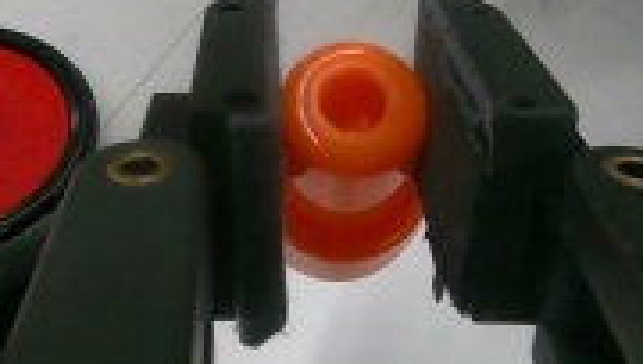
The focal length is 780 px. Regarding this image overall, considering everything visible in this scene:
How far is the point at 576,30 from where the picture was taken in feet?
0.836

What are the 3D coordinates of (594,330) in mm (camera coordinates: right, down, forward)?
(28, 15, 81)

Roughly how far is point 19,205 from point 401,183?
10.2cm

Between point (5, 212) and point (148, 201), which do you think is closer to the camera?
point (148, 201)

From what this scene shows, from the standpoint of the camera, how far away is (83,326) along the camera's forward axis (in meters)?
0.059

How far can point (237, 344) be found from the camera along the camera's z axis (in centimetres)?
17.9

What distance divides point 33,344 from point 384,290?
14.0cm

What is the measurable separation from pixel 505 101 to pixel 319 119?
2.6 centimetres

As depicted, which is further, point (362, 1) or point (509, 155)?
point (362, 1)

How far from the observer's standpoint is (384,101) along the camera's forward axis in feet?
0.339

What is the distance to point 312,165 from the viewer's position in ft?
0.333

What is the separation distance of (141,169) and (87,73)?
142mm

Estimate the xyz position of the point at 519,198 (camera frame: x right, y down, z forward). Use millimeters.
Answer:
(22, 2, 87)

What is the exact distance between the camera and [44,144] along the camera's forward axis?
0.184m

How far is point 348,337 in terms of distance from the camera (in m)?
0.184

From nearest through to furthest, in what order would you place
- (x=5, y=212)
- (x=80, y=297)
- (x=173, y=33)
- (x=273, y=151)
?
(x=80, y=297), (x=273, y=151), (x=5, y=212), (x=173, y=33)

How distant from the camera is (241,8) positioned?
0.343ft

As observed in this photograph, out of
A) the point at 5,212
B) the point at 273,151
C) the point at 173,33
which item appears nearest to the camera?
the point at 273,151

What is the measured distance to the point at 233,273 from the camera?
8.8cm

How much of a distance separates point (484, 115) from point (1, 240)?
0.407ft

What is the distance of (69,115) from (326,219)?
104mm

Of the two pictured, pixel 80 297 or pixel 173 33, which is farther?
pixel 173 33

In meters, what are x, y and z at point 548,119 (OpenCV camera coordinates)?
(0.024, -0.007, 0.083)
